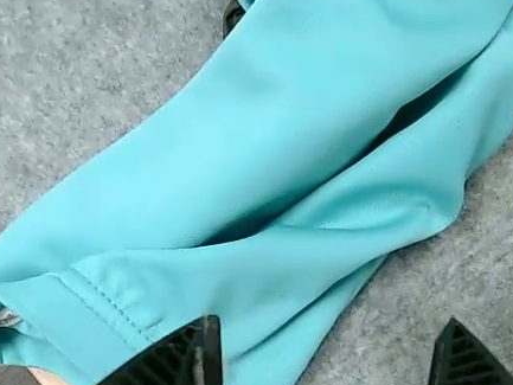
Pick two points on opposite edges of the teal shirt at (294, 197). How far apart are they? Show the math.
True size ≈ 10.5 cm
Endpoints: (180, 92), (374, 271)
Size in pixels = √((374 - 180)² + (271 - 92)²) = 264 px
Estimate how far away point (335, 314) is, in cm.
21.8
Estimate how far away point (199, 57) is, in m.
0.231
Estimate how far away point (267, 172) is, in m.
0.173
